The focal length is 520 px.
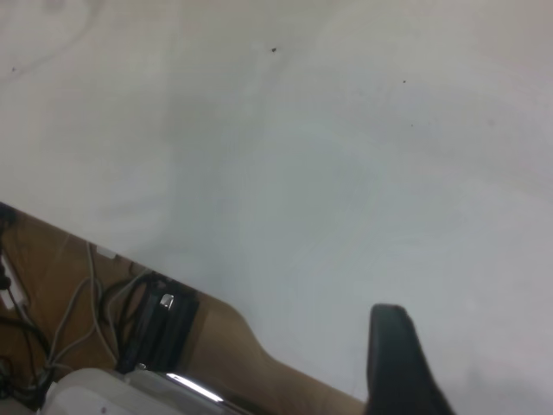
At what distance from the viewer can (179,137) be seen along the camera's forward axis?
513mm

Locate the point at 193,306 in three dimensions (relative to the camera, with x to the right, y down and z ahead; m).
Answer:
(-0.211, 0.254, 1.414)

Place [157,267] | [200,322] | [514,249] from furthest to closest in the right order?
1. [200,322]
2. [157,267]
3. [514,249]

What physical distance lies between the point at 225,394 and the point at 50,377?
518 millimetres

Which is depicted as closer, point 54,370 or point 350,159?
point 350,159

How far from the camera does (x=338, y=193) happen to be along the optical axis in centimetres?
46.1

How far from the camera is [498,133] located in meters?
0.45

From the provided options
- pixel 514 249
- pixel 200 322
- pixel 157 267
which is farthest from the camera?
pixel 200 322

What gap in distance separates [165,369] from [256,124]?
1.02 meters

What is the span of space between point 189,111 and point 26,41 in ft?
0.73

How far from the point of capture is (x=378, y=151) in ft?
1.52

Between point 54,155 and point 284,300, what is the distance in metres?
0.28

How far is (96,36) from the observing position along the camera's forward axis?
1.868ft

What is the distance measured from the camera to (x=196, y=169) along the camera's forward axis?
49.9 cm

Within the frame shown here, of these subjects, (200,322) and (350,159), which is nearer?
(350,159)

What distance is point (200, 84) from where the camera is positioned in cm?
52.4

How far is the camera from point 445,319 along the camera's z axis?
1.360 ft

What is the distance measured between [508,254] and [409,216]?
8.0 cm

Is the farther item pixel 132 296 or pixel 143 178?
pixel 132 296

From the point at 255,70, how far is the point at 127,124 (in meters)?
0.14

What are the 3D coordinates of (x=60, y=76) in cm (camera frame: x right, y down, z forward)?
(-22.6, -14.5, 56.6)

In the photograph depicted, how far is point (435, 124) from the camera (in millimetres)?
459

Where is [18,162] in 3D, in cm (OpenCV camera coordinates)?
(-26.1, -5.1, 54.7)
